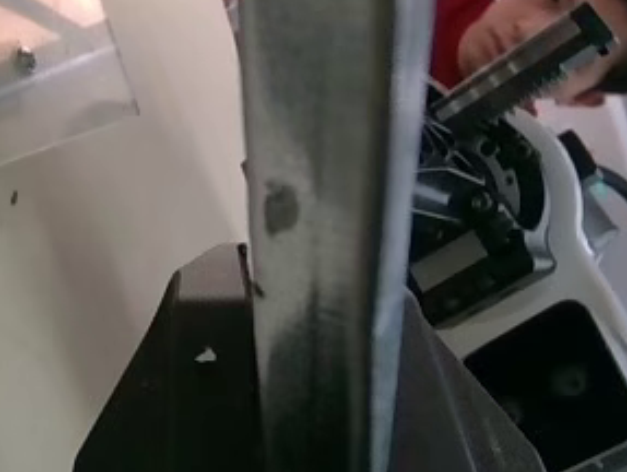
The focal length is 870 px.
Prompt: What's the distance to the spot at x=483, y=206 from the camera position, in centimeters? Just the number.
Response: 20.7

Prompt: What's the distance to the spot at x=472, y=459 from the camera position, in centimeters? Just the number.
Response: 7.0

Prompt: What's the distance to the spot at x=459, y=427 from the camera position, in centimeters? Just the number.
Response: 7.3

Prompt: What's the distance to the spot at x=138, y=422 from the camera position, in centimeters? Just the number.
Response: 6.9

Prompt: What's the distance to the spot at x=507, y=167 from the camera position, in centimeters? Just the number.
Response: 22.5

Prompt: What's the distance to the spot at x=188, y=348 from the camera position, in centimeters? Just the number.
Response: 7.6

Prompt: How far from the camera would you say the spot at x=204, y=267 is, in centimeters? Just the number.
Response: 9.6

